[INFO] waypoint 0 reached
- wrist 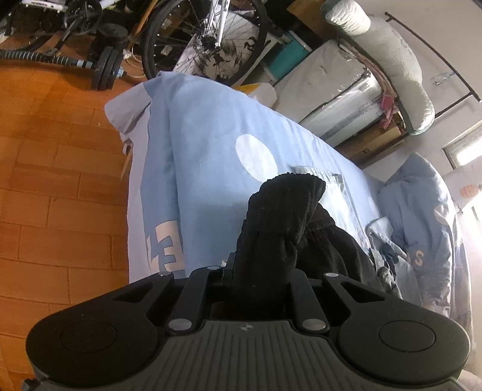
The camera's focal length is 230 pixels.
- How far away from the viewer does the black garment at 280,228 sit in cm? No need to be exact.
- 10 centimetres
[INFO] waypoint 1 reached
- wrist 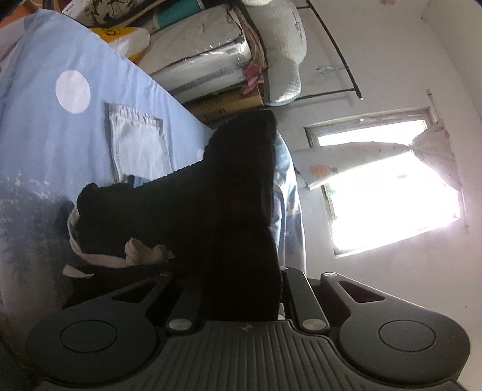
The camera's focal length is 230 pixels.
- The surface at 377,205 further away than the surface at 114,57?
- yes
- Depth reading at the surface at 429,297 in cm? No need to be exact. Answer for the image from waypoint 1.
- 125 centimetres
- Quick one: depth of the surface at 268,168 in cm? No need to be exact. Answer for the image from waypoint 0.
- 35 centimetres
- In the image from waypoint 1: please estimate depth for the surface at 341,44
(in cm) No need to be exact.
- 136 centimetres
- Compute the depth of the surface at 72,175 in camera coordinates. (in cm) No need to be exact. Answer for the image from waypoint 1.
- 27 centimetres
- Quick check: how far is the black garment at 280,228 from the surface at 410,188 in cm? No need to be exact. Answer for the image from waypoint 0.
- 99 centimetres
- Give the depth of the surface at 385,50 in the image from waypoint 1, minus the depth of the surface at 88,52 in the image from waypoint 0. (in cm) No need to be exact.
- 64 centimetres
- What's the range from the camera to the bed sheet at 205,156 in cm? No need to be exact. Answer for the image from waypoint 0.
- 28 centimetres
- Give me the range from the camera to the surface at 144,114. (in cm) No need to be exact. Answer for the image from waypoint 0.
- 40 centimetres
